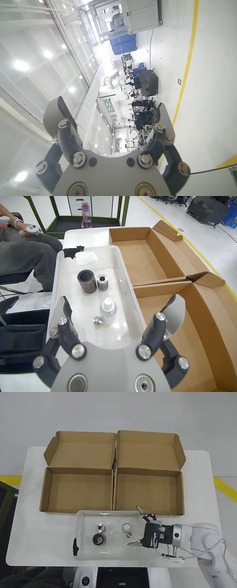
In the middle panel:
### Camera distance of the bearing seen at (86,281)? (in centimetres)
25.9 cm from the camera.

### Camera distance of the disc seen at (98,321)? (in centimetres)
22.6 cm from the camera.

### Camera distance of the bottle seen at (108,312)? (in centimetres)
18.0 cm from the camera.

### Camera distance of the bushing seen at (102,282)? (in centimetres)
28.4 cm from the camera.

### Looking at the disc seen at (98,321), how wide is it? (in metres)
The disc seen at (98,321): about 0.023 m.

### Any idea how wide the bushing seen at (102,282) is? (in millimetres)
roughly 35 mm

